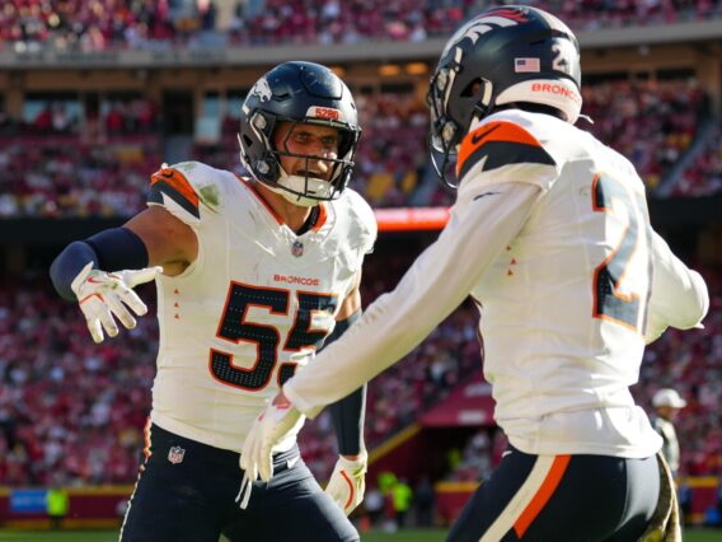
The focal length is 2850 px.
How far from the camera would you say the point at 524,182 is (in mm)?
6146

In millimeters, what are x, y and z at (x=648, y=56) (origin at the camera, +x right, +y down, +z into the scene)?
(5883, -4377, 58217)

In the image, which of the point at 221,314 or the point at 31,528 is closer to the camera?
the point at 221,314

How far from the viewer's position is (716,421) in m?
41.8

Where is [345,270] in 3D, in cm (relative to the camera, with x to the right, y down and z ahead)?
(-5, 0, 972)

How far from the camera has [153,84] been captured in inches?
2538

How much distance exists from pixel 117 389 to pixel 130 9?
630 inches

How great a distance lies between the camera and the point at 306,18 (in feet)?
205

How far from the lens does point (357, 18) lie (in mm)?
61658

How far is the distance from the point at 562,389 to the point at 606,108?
1975 inches

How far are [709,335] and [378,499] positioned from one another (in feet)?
22.1

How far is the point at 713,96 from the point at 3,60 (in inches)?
611

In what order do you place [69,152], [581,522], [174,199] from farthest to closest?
[69,152]
[174,199]
[581,522]

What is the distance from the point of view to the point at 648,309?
23.8ft

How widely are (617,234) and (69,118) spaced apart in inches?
2270

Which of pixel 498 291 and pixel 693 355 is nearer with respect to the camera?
pixel 498 291

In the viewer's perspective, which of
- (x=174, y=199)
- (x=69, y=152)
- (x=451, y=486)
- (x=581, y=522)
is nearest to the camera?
(x=581, y=522)

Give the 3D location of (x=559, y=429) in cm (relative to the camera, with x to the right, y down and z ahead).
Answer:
(43, 34, 613)

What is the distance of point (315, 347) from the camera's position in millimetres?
9540

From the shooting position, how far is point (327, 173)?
9.59 metres

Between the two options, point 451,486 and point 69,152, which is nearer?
point 451,486

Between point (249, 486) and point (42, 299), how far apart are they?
49.1 metres

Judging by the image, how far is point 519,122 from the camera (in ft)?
20.5
